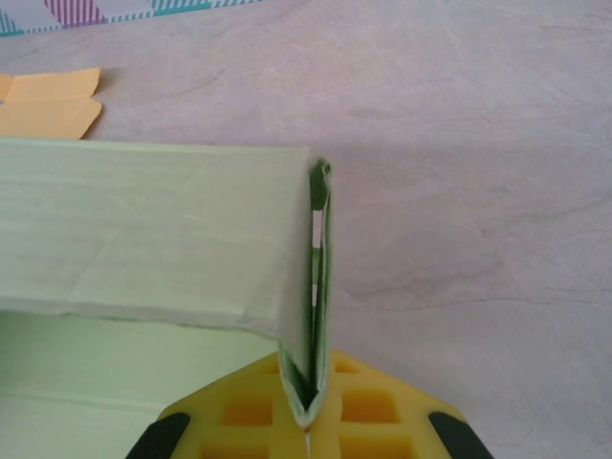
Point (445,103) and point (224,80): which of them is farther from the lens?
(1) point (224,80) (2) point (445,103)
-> (1)
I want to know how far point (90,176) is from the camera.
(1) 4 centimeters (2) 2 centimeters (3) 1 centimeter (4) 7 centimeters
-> (4)
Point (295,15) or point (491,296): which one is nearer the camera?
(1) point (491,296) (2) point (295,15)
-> (1)
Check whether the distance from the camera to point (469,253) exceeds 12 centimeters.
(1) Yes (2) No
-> (1)
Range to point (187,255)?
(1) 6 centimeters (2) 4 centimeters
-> (1)
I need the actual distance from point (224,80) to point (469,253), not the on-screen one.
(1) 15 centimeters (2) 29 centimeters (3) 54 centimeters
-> (2)
